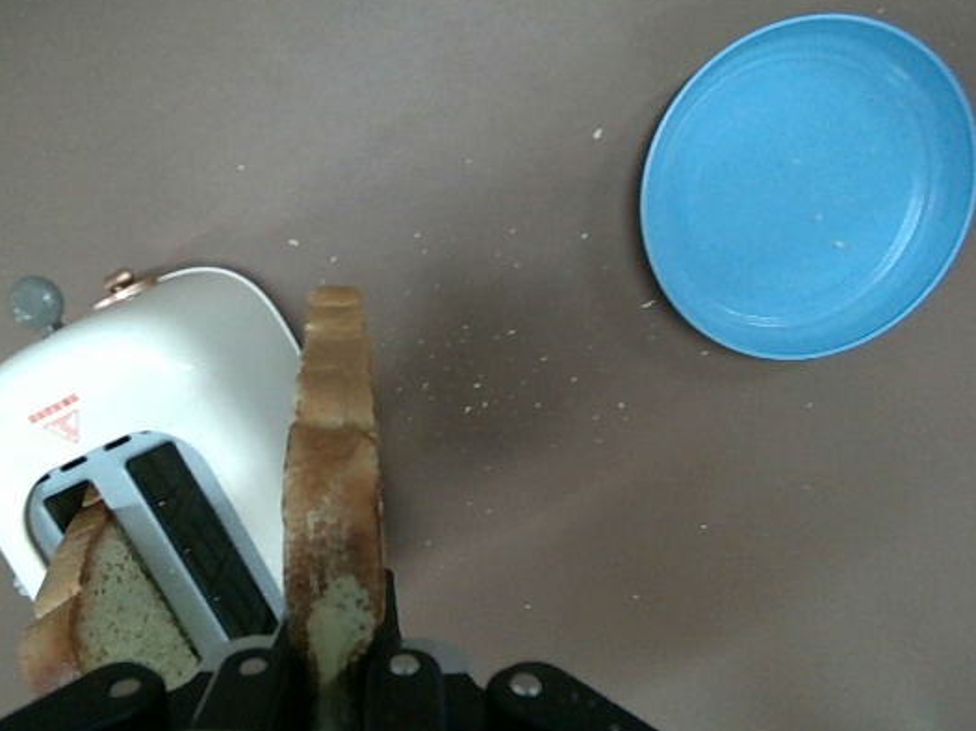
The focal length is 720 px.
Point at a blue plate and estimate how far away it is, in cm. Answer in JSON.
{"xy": [806, 199], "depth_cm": 43.6}
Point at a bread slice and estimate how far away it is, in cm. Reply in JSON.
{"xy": [101, 611], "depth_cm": 28.7}
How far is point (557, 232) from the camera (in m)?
0.45
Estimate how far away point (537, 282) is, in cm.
45.4
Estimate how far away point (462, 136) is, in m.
0.44
